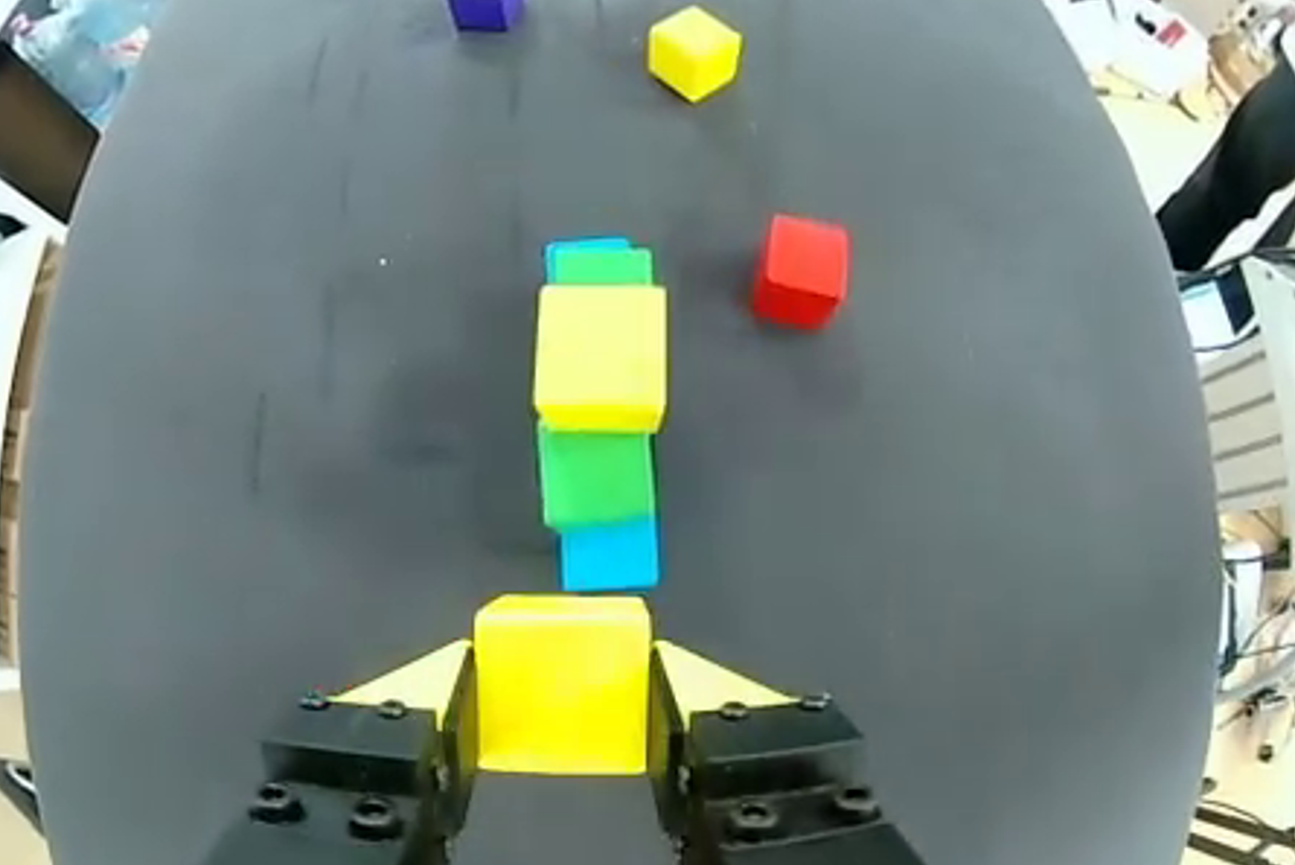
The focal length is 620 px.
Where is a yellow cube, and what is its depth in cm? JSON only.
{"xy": [600, 353], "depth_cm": 14.6}
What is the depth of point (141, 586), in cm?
23.4
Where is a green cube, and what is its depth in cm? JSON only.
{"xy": [595, 476], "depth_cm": 16.5}
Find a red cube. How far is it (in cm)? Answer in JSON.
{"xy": [801, 281], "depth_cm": 20.6}
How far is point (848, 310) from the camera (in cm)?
23.2
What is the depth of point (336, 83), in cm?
28.8
